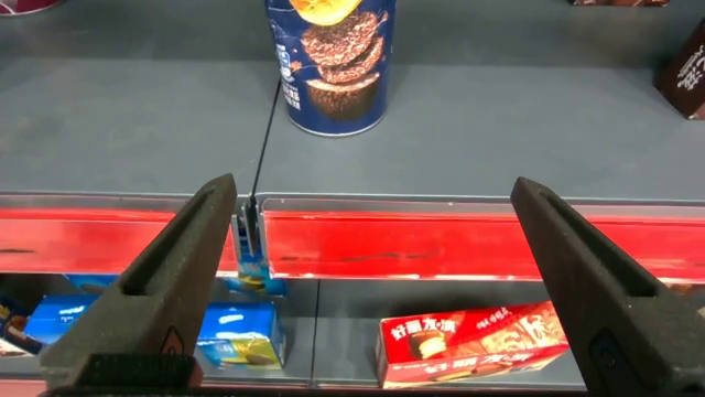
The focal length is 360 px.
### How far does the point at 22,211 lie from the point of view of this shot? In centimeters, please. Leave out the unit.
20.0

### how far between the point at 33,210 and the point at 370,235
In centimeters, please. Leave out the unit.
18.9

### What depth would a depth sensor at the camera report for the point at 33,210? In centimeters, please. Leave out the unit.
20.0

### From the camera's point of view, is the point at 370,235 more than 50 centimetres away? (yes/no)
no

